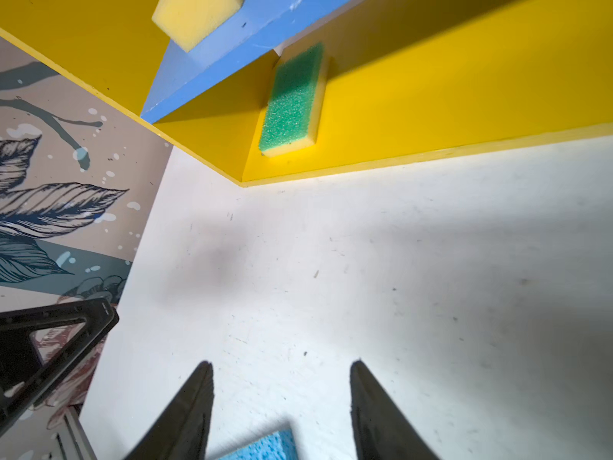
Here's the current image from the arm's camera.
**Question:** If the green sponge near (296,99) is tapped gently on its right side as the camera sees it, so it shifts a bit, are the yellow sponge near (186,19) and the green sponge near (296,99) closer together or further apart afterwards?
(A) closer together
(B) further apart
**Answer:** (A)

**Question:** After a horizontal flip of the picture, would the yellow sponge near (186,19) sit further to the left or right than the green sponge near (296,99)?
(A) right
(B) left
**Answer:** (A)

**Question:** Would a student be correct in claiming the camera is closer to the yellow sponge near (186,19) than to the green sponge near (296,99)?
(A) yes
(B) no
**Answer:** (A)

